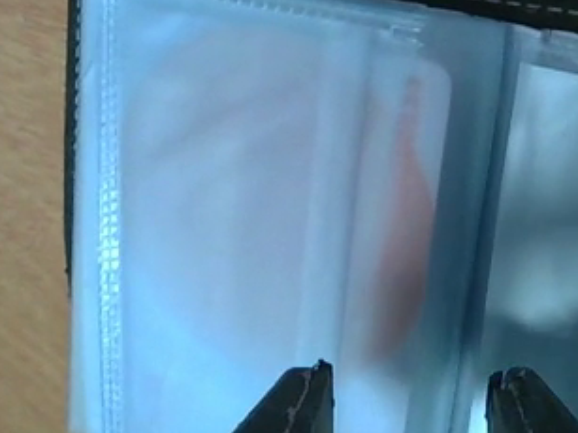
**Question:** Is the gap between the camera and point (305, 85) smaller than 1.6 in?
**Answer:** No.

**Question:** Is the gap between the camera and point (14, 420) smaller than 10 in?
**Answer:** Yes.

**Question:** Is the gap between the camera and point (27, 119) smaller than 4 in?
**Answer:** No.

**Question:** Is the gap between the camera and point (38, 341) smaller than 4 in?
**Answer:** No.

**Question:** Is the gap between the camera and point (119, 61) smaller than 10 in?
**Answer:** Yes.

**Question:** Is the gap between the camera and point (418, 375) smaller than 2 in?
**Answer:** No.

